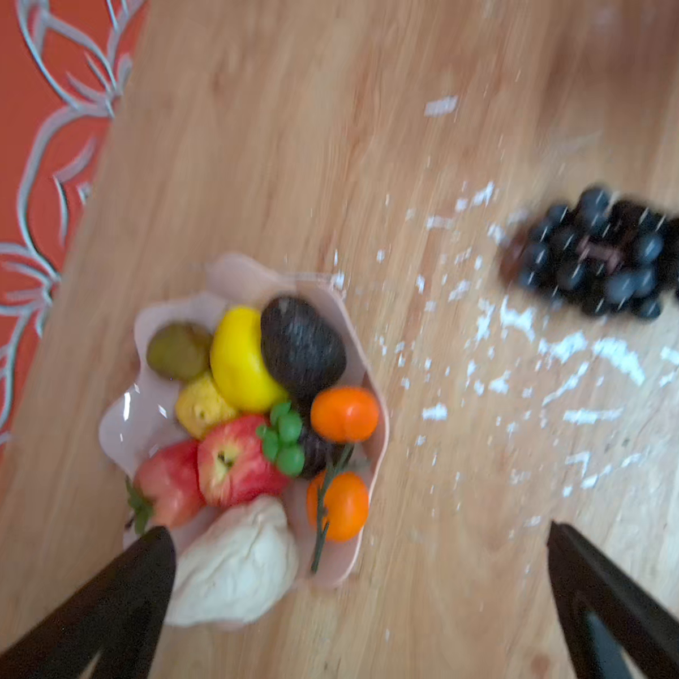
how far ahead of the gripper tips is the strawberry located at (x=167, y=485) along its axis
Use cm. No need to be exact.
15 cm
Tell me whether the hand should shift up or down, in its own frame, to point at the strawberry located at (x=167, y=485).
down
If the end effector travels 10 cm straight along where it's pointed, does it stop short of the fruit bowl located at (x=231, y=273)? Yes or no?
yes
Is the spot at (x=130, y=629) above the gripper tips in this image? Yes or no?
no
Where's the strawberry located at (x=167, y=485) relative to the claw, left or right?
left
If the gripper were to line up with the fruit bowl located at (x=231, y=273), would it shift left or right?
left
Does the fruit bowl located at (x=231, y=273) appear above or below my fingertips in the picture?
above
